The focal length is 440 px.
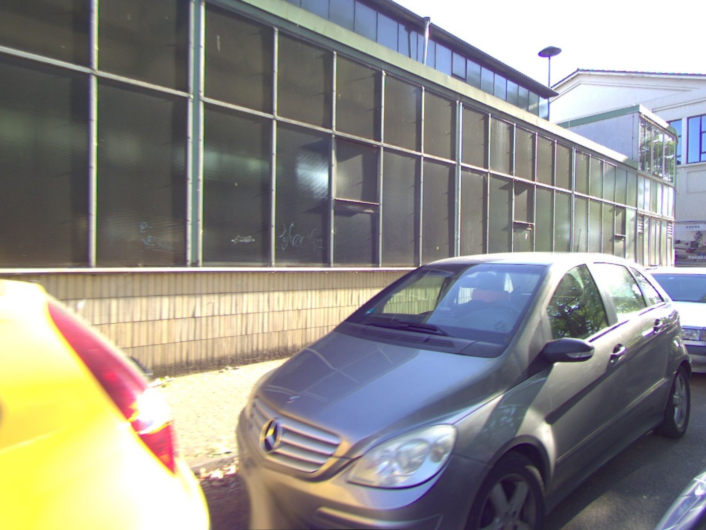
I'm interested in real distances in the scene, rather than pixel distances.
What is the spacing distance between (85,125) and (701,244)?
103 ft

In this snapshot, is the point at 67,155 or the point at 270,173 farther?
the point at 270,173

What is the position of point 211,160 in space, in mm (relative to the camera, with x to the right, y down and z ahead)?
(-1684, -1203, 5219)

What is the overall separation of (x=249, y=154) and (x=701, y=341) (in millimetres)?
5906

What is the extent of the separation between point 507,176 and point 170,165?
23.0ft

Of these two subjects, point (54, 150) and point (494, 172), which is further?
point (494, 172)

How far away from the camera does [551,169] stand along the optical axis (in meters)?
10.6

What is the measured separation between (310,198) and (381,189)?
4.46 ft

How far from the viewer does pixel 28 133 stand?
13.3 feet

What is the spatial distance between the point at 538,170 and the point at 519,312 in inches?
284

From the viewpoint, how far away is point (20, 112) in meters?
4.09

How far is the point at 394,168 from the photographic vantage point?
23.8 ft

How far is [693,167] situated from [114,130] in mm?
31399

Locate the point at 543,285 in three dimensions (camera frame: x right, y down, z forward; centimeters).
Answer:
(117, 12, 267)

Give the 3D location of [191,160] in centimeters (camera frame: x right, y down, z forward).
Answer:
(-186, -116, 506)

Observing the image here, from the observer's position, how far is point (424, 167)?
7.68m

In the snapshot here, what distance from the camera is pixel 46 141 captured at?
4.19 metres

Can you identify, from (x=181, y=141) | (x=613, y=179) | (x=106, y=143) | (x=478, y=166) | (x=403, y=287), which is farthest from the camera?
(x=613, y=179)

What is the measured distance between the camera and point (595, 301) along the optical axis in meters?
3.19

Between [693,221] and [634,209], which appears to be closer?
[634,209]

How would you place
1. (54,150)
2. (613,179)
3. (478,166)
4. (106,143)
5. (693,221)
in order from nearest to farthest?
(54,150) < (106,143) < (478,166) < (613,179) < (693,221)

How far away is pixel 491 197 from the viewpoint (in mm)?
9093

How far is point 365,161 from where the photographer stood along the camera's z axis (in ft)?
22.4
